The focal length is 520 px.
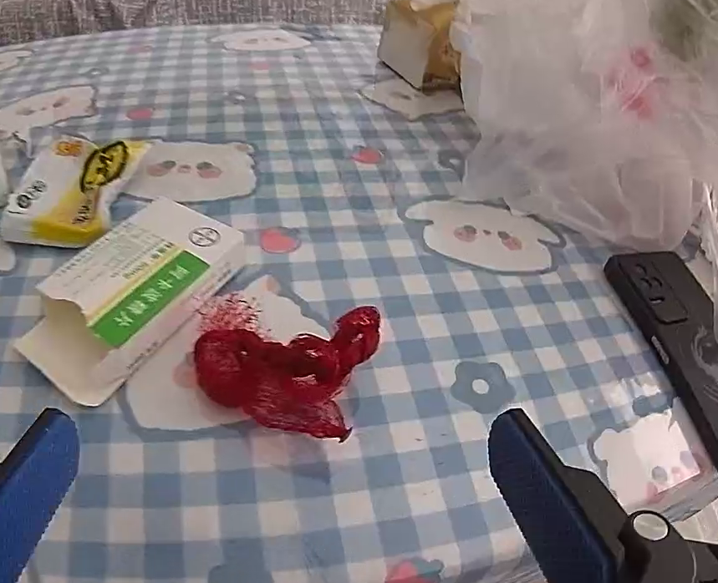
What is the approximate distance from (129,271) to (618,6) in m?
0.344

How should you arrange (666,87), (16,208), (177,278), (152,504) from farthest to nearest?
1. (666,87)
2. (16,208)
3. (177,278)
4. (152,504)

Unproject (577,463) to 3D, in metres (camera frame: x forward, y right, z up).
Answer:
(0.218, 0.104, -0.080)

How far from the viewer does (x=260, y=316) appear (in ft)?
0.828

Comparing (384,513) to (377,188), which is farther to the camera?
(377,188)

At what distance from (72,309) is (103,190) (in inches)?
4.04

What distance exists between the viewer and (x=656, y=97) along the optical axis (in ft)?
0.964

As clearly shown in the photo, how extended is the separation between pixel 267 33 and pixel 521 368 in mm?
484

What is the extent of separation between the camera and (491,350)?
25.9 centimetres

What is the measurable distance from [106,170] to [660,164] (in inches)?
14.61

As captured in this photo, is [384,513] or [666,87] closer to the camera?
[384,513]

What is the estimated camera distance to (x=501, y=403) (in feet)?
0.780

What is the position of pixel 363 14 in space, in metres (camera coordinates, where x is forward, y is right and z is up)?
(1.042, 0.025, 0.619)

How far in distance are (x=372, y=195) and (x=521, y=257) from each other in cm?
10.5

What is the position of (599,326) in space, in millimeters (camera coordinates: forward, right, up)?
(284, 144, -22)

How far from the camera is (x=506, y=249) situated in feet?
1.044

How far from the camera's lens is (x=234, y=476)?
193 mm

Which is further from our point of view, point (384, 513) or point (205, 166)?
point (205, 166)

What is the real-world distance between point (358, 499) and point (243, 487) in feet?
0.150

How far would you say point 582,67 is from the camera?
0.968ft

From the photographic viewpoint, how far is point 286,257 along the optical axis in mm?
284

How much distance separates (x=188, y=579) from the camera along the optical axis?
0.524 ft

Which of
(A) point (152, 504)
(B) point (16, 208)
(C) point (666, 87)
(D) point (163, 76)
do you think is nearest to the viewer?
(A) point (152, 504)
